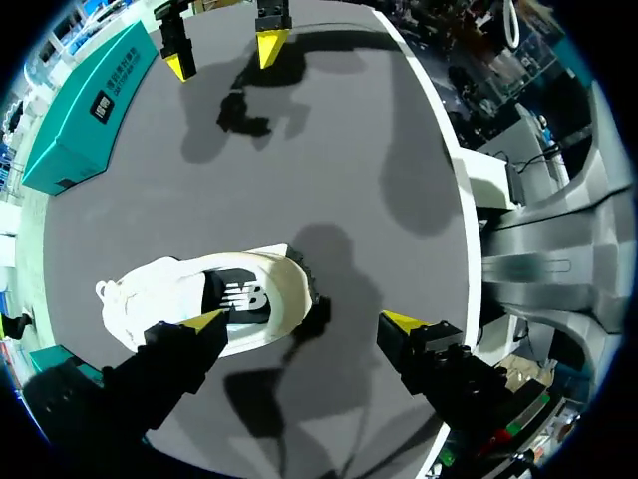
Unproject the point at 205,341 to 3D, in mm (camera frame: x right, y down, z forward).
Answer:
(-46, 45, 76)

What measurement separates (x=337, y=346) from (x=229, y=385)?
0.512ft

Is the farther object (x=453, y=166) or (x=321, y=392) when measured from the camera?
(x=453, y=166)

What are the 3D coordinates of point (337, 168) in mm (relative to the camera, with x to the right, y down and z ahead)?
(33, -91, 261)

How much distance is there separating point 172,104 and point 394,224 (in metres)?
0.413

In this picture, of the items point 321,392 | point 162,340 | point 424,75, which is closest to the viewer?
point 162,340

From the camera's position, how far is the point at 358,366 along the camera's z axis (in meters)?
0.234

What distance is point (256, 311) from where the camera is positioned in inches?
7.81

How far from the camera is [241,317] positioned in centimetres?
19.7

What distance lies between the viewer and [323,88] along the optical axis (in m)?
0.276

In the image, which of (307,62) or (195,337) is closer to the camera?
(195,337)

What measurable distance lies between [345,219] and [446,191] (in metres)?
0.176

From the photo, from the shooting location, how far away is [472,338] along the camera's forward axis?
10.08 inches

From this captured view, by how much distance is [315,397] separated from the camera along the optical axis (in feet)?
0.736

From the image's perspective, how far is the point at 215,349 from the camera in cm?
8.5

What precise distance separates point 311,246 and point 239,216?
0.309ft

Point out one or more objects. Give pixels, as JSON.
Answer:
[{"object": "white shoe", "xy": [190, 293]}]

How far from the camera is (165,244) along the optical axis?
23.2 cm
